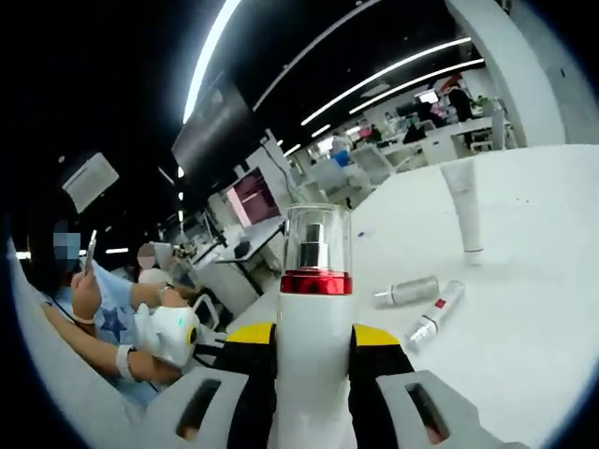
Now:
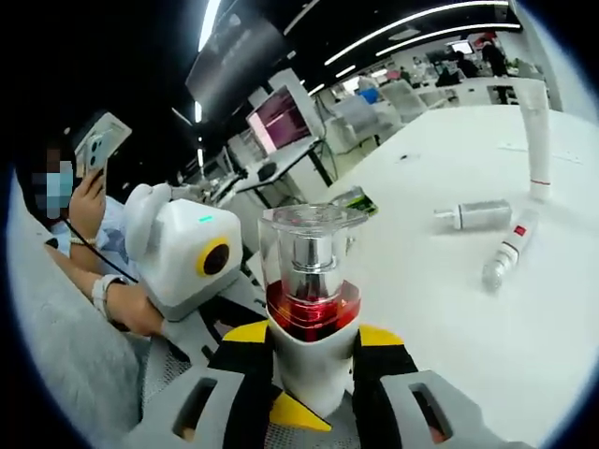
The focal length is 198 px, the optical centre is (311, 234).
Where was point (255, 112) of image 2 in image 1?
[232, 187]
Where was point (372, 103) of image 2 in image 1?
[344, 166]
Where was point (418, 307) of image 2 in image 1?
hidden
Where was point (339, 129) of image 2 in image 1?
[313, 192]
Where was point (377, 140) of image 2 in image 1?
[349, 203]
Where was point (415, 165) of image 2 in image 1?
[370, 241]
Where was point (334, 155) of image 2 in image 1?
hidden
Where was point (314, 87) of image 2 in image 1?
[291, 147]
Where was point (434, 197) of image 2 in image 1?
[379, 275]
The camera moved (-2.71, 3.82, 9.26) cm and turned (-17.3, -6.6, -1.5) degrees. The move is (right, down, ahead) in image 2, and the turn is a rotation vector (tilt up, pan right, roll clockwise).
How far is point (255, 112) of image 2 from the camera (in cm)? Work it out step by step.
In image 1: (232, 187)
Lens distortion: too large to triangulate
Depth by eye ~ 71.1 cm
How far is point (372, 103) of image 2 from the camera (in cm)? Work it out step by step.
In image 1: (344, 166)
Lens distortion: too large to triangulate
Depth by eye ~ 222.1 cm
